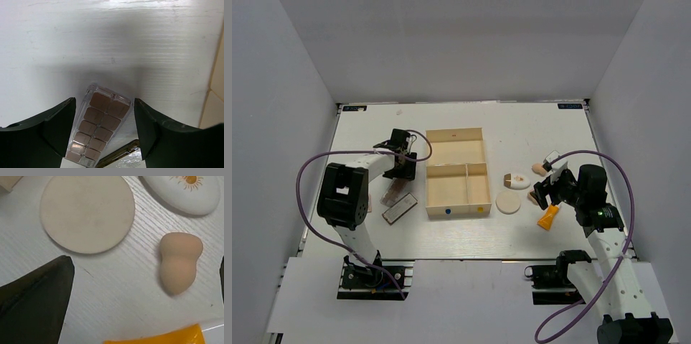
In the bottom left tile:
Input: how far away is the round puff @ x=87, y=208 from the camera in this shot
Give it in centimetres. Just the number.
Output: 30.1
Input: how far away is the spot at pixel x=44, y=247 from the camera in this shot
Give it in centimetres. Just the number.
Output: 30.9
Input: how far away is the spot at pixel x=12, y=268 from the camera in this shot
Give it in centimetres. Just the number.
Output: 30.8
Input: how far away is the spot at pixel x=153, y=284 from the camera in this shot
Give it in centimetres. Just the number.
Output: 30.3
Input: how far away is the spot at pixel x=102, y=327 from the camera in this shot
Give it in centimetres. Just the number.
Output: 30.2
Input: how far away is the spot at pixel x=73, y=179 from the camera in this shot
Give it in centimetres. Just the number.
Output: 30.3
